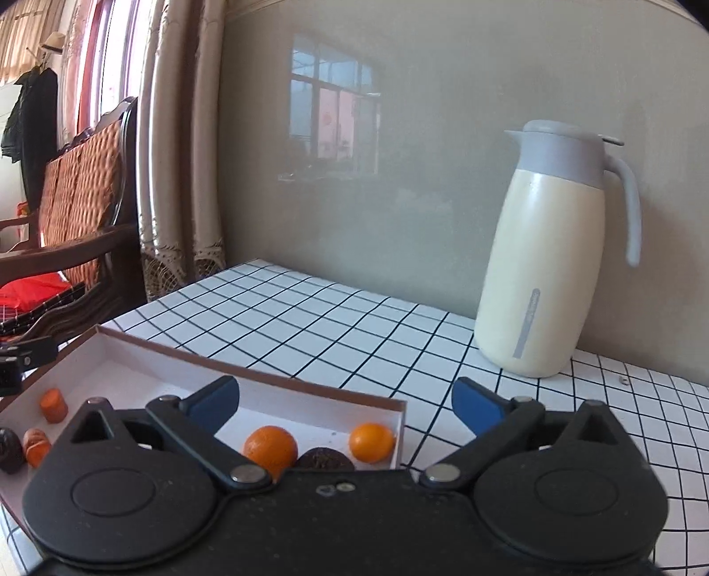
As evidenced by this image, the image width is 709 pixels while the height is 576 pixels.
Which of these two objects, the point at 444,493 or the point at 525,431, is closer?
the point at 444,493

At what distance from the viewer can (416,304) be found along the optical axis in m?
0.49

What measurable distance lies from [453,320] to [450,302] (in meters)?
0.05

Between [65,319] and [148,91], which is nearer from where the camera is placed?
[148,91]

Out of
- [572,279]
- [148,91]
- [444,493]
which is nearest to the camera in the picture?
[444,493]

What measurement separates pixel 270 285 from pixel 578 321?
1.464 feet

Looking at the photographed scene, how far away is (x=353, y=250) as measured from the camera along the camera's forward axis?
547 mm

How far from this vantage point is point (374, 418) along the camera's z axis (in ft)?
0.79

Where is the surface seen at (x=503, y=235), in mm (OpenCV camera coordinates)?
(165, -71, 321)

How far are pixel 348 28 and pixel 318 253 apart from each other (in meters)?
0.41

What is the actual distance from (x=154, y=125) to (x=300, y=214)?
1.146ft

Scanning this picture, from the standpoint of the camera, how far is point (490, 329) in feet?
1.15

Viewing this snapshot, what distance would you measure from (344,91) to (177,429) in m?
0.54

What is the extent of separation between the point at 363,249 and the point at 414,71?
300mm

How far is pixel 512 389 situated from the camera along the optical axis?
0.32 m

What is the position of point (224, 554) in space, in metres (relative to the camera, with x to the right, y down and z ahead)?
(-0.018, 0.038, 0.036)

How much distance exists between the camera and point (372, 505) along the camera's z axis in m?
0.05

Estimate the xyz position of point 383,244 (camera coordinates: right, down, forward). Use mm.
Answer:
(55, -91, 515)

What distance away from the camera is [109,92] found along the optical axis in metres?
1.21

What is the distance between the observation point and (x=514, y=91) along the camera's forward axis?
333mm

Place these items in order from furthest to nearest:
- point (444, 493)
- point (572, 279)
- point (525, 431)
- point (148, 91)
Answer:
point (148, 91)
point (572, 279)
point (525, 431)
point (444, 493)

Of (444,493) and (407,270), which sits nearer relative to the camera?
(444,493)

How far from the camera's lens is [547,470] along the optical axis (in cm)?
5.2
